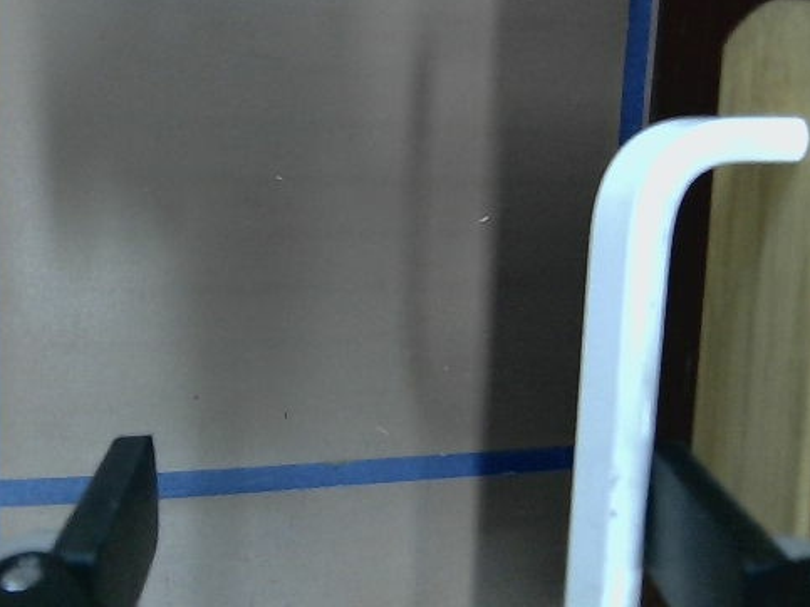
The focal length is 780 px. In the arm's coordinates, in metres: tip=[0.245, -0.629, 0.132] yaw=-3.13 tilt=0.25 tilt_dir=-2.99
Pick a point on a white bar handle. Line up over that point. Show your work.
White bar handle: pixel (646, 183)
Going straight down, the gripper lands at: (271, 250)
Error right in the picture ≈ 0.048 m
Error up in the picture ≈ 0.042 m
Picture right, in the arm's axes = (cos(yaw), sin(yaw)) = (cos(-3.13), sin(-3.13)) = (-1.000, -0.012)
Picture up, in the arm's axes = (-sin(yaw), cos(yaw)) = (0.012, -1.000)
Move = error right × picture right + error up × picture up = 0.048 × (-1.000, -0.012) + 0.042 × (0.012, -1.000) = (-0.047, -0.043) m
Target = tip + move = (0.245, -0.629) + (-0.047, -0.043) = (0.198, -0.672) m
Distance to move = √((-0.047)² + (-0.043)²) = 0.064 m
Lined up already (within 0.02 m)? 0.064 ≥ 0.02, so no
